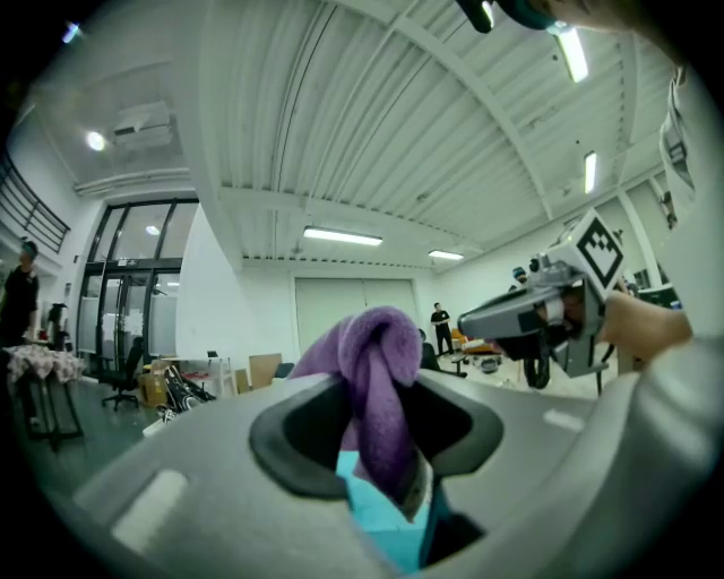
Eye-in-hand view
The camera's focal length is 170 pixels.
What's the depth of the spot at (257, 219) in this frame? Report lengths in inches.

around 84.4 in

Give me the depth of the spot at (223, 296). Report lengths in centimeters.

around 271.4 cm

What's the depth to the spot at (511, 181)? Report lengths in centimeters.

around 187.1 cm

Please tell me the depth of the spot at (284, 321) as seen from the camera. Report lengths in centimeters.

around 320.4 cm

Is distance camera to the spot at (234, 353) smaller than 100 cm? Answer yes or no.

no

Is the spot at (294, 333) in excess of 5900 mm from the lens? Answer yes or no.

no

